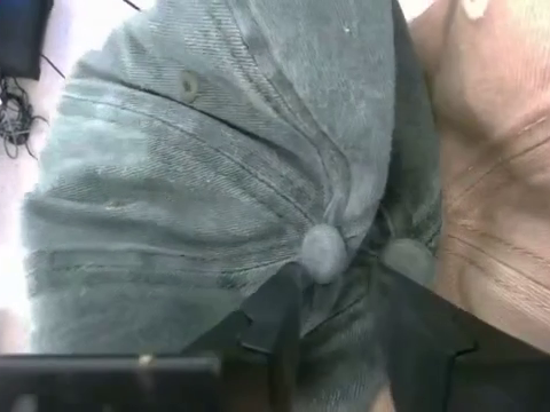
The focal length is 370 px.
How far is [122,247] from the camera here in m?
0.118

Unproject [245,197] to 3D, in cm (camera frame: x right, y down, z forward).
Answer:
(-0.9, -0.3, 11.7)

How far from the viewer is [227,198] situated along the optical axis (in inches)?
4.62

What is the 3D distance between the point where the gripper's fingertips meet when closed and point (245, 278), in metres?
0.028

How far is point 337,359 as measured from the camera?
106 millimetres

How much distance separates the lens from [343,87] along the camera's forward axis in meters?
0.107

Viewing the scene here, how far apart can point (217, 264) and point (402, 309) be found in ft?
0.204

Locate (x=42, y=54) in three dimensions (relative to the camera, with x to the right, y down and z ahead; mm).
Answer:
(-1196, -784, 1982)

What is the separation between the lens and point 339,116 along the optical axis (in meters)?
0.108

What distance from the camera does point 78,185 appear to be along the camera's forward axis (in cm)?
12.0

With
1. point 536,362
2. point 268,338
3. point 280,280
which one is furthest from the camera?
point 280,280

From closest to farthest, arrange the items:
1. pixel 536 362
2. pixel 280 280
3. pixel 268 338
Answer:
pixel 536 362, pixel 268 338, pixel 280 280

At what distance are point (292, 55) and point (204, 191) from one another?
0.162 feet

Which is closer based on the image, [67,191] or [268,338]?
[268,338]

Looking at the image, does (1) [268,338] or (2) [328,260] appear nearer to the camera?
(1) [268,338]

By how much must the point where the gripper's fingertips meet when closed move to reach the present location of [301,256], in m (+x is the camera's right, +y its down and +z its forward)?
(-0.009, -0.005, 0.001)

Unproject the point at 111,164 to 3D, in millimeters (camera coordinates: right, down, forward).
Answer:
(-51, -13, 120)

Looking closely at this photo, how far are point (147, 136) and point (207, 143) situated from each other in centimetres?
2.0

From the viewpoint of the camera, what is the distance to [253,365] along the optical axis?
5.1cm

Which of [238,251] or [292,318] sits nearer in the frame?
[292,318]

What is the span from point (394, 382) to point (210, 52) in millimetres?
106

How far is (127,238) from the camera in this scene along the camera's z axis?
11.9 cm

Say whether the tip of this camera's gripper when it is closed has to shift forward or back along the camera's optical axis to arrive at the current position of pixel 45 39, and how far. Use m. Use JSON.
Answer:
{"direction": "forward", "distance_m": 1.872}

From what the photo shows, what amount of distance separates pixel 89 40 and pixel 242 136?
6.782 ft

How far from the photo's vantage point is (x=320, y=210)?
0.369 ft
